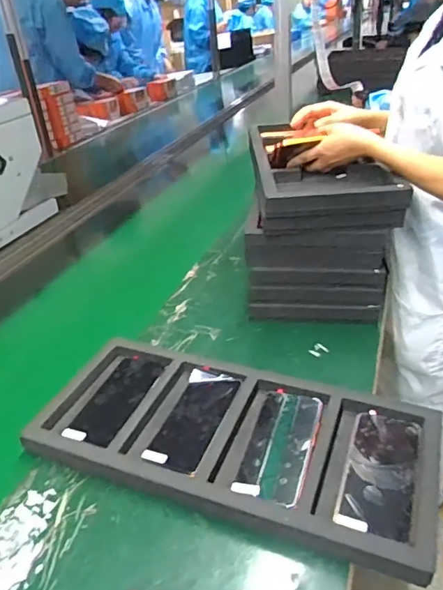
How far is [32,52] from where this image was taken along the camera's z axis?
2355 mm

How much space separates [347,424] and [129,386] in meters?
0.31

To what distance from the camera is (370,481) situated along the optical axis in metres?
0.54

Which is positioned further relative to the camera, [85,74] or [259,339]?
[85,74]

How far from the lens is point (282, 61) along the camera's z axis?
157.3cm

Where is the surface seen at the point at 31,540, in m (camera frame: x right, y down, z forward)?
(-0.206, 0.266, 0.528)

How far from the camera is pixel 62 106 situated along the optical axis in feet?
6.95

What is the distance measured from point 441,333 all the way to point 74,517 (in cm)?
72.2

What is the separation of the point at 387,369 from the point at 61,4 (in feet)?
7.27

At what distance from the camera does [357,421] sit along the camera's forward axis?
624 mm

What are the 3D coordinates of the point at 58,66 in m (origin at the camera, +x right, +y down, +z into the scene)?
(-0.810, -1.134, 2.451)

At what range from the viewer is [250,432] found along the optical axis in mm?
609

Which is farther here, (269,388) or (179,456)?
(269,388)

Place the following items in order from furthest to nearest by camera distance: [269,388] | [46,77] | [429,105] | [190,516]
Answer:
[46,77], [429,105], [269,388], [190,516]

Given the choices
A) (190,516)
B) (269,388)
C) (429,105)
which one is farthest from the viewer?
(429,105)

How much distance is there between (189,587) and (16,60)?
6.131 ft

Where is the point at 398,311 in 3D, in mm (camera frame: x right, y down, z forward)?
(345, 32, 963)

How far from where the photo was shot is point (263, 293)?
83.1 cm

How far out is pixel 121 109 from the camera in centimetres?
266.5

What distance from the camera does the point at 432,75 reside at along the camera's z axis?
0.80m

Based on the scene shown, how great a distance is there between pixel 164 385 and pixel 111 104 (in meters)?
2.35

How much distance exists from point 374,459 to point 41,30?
2.48m

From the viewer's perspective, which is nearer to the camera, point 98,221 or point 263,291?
point 263,291
